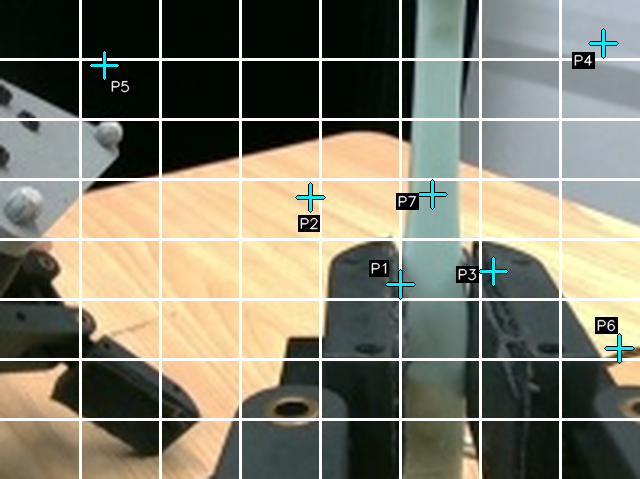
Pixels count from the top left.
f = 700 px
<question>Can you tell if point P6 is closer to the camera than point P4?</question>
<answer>yes</answer>
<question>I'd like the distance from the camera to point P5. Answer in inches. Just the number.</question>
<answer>52.8</answer>
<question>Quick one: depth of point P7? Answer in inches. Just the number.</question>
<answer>3.8</answer>
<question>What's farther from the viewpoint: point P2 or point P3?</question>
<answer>point P2</answer>
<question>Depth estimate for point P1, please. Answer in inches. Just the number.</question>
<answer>3.8</answer>
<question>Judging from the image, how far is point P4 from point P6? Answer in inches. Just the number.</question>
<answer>52.1</answer>
